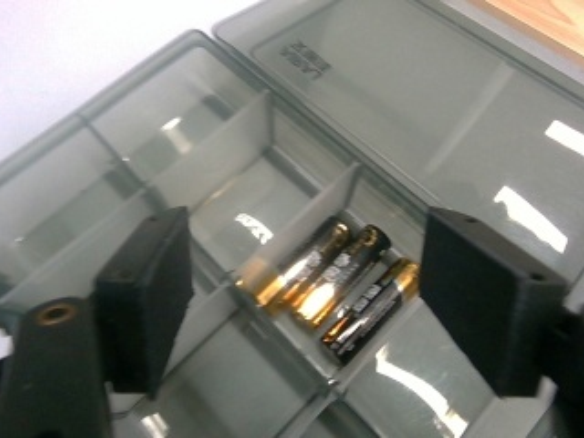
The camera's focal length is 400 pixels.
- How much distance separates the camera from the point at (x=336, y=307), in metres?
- 0.16 m
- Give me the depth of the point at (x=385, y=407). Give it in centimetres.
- 15 cm
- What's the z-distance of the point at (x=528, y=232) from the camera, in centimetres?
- 18 cm
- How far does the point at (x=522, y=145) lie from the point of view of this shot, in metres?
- 0.20 m
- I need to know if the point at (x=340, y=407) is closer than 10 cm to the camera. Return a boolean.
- false
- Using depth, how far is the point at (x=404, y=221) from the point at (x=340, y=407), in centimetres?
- 8 cm
